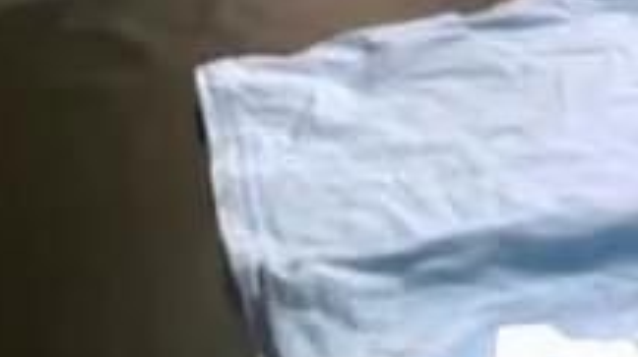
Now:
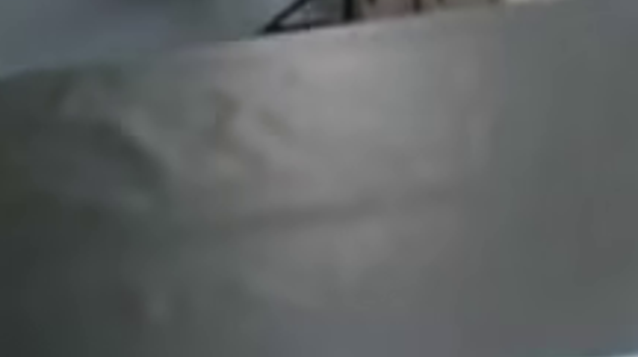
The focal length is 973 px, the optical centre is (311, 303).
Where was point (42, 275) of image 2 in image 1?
[47, 144]
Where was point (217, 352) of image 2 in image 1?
[200, 179]
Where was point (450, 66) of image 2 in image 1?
out of view
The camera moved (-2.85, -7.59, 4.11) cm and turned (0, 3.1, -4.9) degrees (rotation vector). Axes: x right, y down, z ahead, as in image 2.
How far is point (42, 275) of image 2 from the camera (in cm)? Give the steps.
Same point in image 1: (47, 144)
Lens distortion: small
With the camera's turn undone = (47, 144) rotated by (0, -3.1, 4.9) degrees = (5, 117)
Shift in y = 117 - 275 = -158 px
Pixels from centre = 117 - 303 = -186 px
Depth = (focal length · move down - pixels from centre · move ahead) / shift = (973 · (-7.59) - (-186) · 4.11) / (-158) = (-7385.07 - (-764.46)) / (-158) = -6620.61 / (-158) = 41.9 cm
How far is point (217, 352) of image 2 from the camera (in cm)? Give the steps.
Same point in image 1: (200, 179)
Lens distortion: small
With the camera's turn undone = (200, 179) rotated by (0, -3.1, 4.9) degrees = (157, 167)
Shift in y = 167 - 352 = -185 px
Pixels from centre = 167 - 303 = -136 px
Depth = (focal length · move down - pixels from centre · move ahead) / shift = (973 · (-7.59) - (-136) · 4.11) / (-185) = (-7385.07 - (-558.96)) / (-185) = -6826.11 / (-185) = 36.9 cm
